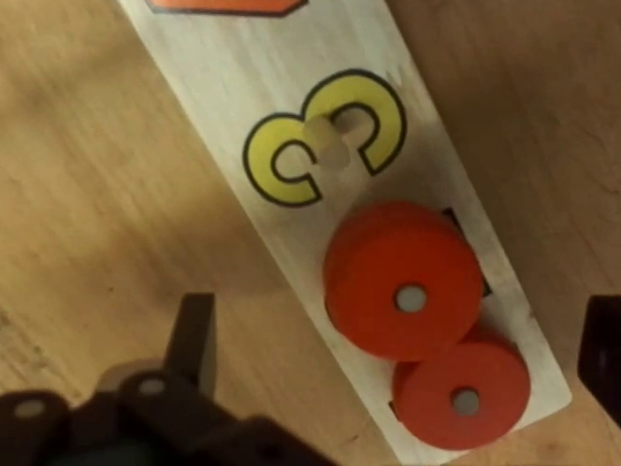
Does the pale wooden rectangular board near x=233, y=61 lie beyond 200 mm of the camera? No
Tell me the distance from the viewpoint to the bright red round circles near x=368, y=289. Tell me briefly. About 157 mm from the camera.
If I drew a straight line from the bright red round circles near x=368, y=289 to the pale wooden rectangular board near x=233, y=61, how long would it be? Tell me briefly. The distance is about 65 mm.
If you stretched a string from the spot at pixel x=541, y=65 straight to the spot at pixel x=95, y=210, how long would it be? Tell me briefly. It's about 122 mm.
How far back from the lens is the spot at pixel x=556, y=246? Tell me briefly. Around 196 mm.
